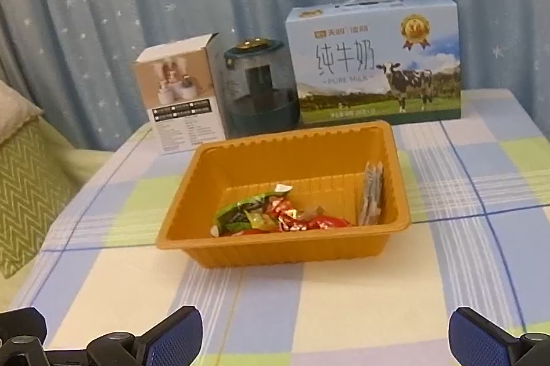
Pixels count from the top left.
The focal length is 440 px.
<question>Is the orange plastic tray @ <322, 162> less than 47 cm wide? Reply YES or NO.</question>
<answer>YES</answer>
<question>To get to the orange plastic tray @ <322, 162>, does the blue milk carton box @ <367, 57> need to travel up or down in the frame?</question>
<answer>down</answer>
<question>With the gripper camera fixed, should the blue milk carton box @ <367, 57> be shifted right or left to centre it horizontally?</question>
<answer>left</answer>
